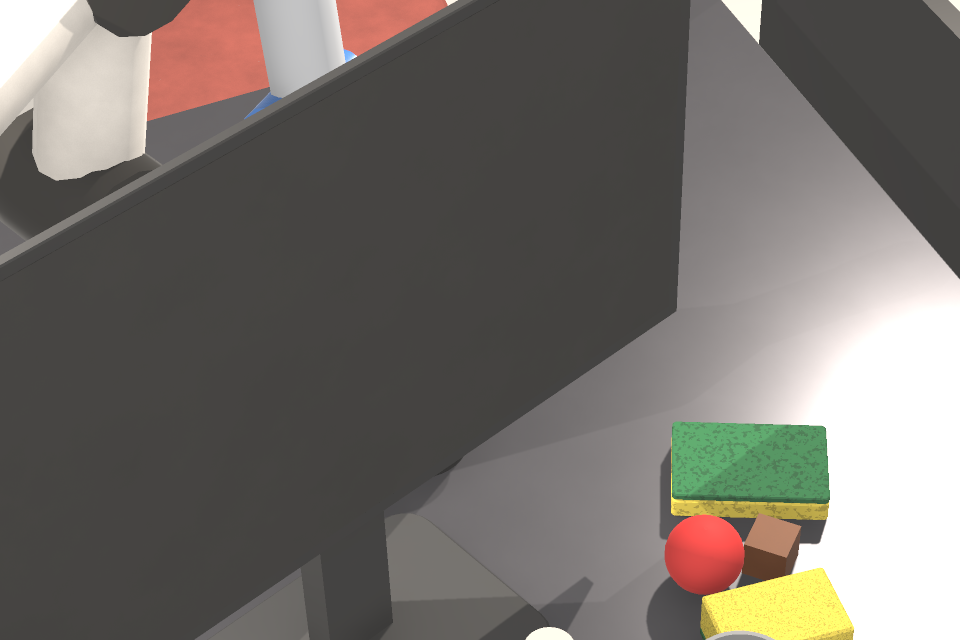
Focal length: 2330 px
The distance from the ball at 704,554 to the sponge at 749,470 is 0.1 m.
Looking through the camera, the point at 200,499 is about 1.4 m away.
Comparing how far the point at 5,570 and the ball at 704,554 are from the camera, the nearer is the point at 5,570.
From the lens, the point at 781,488 is about 1.7 m away.
The actual distance between the block at 771,548 and the point at 244,610 is close to 0.4 m.
As for the point at 133,596 and the sponge at 749,470, the farther away is the sponge at 749,470.
